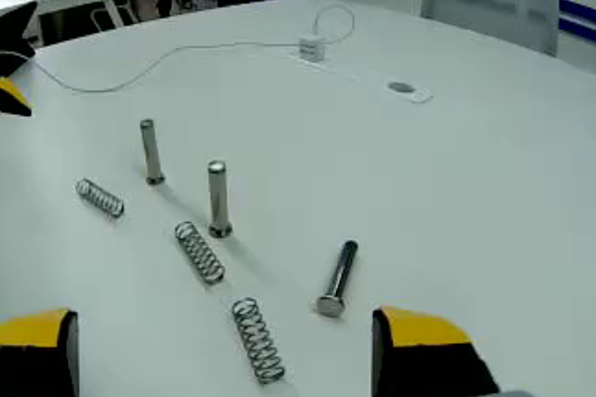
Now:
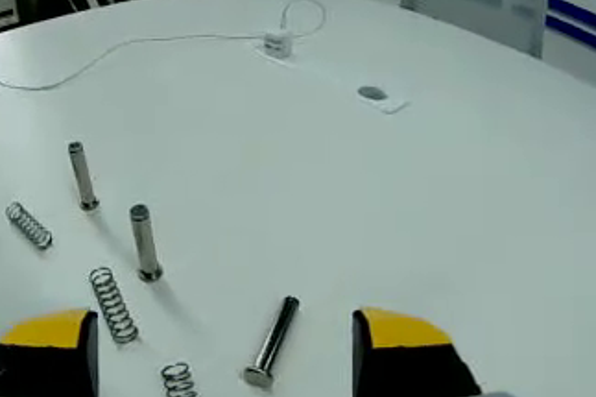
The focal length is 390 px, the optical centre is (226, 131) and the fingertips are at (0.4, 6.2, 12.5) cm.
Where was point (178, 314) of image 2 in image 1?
[248, 264]
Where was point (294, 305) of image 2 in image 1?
[354, 248]
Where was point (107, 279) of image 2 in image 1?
[191, 232]
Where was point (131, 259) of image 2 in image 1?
[203, 219]
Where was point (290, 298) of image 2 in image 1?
[350, 242]
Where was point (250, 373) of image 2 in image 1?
[323, 302]
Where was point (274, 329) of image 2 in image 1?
[340, 264]
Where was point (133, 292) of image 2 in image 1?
[212, 244]
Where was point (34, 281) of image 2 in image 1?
[107, 245]
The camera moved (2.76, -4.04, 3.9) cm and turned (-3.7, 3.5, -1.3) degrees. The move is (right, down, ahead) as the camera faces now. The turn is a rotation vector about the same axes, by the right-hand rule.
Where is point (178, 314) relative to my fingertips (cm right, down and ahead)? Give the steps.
In image 1: (248, 264)
Lens distortion: too large to triangulate
Depth by eye ≈ 21.8 cm
Right of the camera ≈ -3.0 cm
Down from the camera ≈ 11.2 cm
From the fingertips = (right, down, depth) - fingertips = (-3.0, 11.2, 21.8) - (0.4, 6.2, 12.5) = (-3.4, 5.0, 9.3) cm
Between the fingers? no
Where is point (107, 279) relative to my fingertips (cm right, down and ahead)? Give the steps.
In image 1: (191, 232)
Lens distortion: too large to triangulate
Depth by eye ≈ 22.7 cm
Right of the camera ≈ -7.5 cm
Down from the camera ≈ 9.4 cm
From the fingertips = (right, down, depth) - fingertips = (-7.5, 9.4, 22.7) - (0.4, 6.2, 12.5) = (-7.9, 3.2, 10.2) cm
Between the fingers? no
